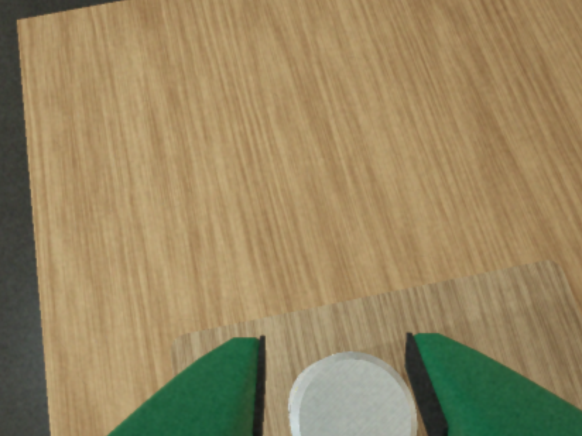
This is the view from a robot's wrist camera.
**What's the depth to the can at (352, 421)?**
Looking through the camera, the can at (352, 421) is about 27.5 centimetres away.

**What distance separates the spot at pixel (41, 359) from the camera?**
The spot at pixel (41, 359) appears at a camera distance of 106.3 centimetres.

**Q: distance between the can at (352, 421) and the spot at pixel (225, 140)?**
The can at (352, 421) and the spot at pixel (225, 140) are 26.3 centimetres apart.

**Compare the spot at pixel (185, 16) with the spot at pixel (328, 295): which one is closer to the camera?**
Of the spot at pixel (185, 16) and the spot at pixel (328, 295), the shallower in depth is the spot at pixel (328, 295).

